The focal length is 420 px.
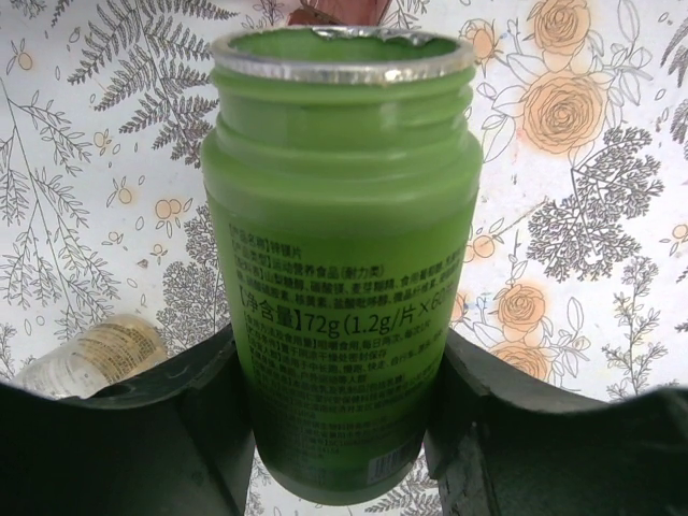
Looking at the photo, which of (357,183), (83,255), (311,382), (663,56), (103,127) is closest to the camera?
(357,183)

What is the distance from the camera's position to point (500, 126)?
216 millimetres

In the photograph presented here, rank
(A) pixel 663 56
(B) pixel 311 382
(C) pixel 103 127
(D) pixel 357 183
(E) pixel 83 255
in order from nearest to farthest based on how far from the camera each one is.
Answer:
1. (D) pixel 357 183
2. (B) pixel 311 382
3. (A) pixel 663 56
4. (C) pixel 103 127
5. (E) pixel 83 255

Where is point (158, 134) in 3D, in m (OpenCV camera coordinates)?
(-0.105, -0.071, 0.234)

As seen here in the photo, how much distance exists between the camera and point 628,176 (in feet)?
0.710

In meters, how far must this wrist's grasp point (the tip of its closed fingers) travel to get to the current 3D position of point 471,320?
0.122

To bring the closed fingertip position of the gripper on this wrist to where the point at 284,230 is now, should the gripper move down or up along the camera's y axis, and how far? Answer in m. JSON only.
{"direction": "up", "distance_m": 0.024}

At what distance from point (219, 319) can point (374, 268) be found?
215mm

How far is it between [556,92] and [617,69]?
3.0 centimetres

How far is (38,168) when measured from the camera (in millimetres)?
245

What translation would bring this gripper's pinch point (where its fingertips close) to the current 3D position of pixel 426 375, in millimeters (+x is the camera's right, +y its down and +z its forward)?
(19, 5, -60)

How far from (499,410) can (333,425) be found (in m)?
0.035

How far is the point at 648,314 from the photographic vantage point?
23.3 cm

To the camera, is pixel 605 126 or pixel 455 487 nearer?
pixel 455 487

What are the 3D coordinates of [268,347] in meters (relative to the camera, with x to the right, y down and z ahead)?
(-0.015, 0.016, 0.080)

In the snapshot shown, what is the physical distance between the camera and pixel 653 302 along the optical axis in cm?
23.1

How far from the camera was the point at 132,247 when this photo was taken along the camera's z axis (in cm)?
25.2

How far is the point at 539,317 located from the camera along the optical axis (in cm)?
24.0

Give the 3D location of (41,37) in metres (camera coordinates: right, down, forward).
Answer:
(-0.166, -0.122, 0.226)

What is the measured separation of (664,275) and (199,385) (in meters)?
0.252

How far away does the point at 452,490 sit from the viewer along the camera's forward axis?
0.311 ft

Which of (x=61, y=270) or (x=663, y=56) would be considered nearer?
(x=663, y=56)

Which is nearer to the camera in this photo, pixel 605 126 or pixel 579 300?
pixel 605 126

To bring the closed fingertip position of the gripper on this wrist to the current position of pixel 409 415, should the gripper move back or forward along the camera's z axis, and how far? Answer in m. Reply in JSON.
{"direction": "back", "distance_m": 0.057}

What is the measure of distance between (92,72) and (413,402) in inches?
9.71

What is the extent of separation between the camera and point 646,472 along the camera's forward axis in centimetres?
4.0

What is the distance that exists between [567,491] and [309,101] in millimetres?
60
